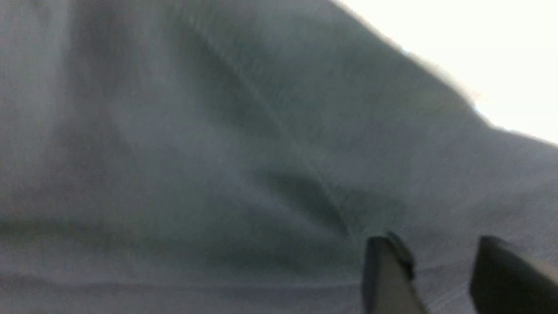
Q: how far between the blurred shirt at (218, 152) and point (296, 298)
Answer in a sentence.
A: I'd say 74mm.
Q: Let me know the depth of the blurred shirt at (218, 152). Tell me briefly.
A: 159mm from the camera.
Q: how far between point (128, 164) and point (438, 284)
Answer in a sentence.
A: My estimate is 140mm.
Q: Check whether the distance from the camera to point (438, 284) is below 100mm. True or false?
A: false
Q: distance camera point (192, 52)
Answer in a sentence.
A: It's roughly 150mm from the lens.
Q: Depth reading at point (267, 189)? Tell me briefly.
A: Looks like 162mm.
